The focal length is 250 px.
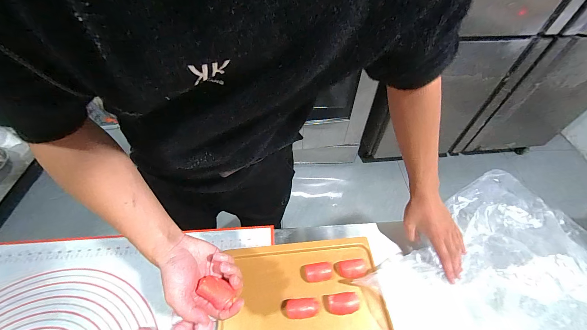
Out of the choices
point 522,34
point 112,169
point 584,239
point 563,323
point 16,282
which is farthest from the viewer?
point 522,34

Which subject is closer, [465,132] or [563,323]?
[563,323]

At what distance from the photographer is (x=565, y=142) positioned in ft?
5.94

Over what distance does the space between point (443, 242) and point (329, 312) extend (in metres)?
0.26

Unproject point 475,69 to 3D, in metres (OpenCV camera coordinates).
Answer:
(0.908, -0.477, 1.241)

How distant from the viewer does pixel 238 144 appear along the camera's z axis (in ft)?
1.23

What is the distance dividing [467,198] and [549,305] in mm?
231

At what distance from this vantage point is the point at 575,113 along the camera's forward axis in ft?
5.18

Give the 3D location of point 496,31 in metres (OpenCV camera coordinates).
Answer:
(0.948, -0.626, 1.165)

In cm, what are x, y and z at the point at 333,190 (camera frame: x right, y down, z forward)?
(26.0, 16.4, 160.1)

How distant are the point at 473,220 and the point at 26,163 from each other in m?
2.21

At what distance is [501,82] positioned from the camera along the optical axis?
1.21m

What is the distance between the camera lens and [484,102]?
4.103 ft

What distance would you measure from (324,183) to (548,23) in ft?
4.08

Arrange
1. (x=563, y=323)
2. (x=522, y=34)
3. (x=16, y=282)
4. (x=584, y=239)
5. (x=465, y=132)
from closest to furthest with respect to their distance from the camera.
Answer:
(x=563, y=323) → (x=16, y=282) → (x=584, y=239) → (x=522, y=34) → (x=465, y=132)

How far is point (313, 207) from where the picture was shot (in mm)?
1516

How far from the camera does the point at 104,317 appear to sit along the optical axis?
18.16 inches

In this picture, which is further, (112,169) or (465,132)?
(465,132)

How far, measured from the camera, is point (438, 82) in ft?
1.33

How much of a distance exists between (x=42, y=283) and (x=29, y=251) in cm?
8.9

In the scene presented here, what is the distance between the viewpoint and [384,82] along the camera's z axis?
0.42 metres

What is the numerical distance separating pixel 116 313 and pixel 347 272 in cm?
44.3

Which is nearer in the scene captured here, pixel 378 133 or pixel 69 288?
pixel 69 288
